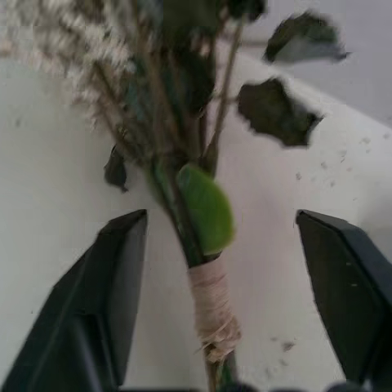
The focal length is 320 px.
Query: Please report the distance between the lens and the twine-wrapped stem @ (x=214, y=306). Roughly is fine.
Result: 4 in or so.
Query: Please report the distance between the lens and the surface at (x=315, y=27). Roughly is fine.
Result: 4 in or so.
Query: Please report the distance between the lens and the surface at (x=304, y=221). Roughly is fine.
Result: 4 in or so.
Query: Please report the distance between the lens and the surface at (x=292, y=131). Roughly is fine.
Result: 4 in or so.
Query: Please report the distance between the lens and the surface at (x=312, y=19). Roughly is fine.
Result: 4 in or so.
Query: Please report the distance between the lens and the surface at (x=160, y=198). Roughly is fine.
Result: 5 in or so.
